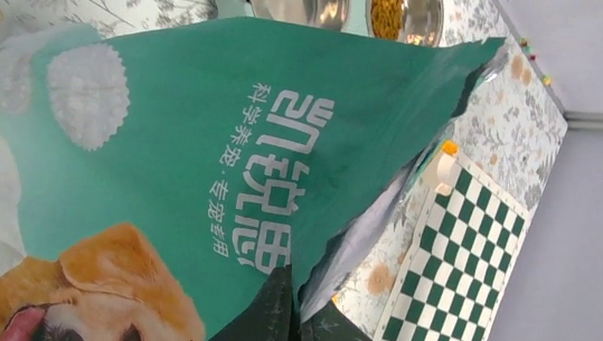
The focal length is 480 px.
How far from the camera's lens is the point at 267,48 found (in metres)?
0.167

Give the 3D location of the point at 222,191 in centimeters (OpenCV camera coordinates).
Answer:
(-2.7, 0.7, 16.5)

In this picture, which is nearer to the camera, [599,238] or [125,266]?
[125,266]

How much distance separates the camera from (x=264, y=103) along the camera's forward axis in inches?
6.44

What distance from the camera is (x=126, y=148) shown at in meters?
0.184

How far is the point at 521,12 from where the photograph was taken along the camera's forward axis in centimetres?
80.9

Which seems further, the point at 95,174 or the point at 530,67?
the point at 530,67

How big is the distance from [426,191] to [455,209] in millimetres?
87

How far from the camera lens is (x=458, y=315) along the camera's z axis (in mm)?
824

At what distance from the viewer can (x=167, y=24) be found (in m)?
0.450

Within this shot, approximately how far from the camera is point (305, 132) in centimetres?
15.6

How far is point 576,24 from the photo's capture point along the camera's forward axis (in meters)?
0.777

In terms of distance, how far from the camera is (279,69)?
0.164 meters

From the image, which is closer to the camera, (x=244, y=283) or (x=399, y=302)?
(x=244, y=283)

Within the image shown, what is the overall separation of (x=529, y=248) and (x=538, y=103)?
0.950 feet

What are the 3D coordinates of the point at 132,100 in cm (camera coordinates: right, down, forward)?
(-6.5, -2.7, 18.7)

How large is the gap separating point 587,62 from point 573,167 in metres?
0.233

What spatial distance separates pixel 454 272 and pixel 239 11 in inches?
22.39

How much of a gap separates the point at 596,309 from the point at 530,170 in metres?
0.276

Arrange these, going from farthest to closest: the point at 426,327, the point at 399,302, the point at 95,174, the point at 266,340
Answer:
the point at 426,327 → the point at 399,302 → the point at 95,174 → the point at 266,340

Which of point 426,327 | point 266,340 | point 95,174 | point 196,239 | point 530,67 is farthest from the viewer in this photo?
point 530,67

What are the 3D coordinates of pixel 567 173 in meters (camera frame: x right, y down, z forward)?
(0.547, 0.007, 0.983)

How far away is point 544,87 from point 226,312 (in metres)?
0.920
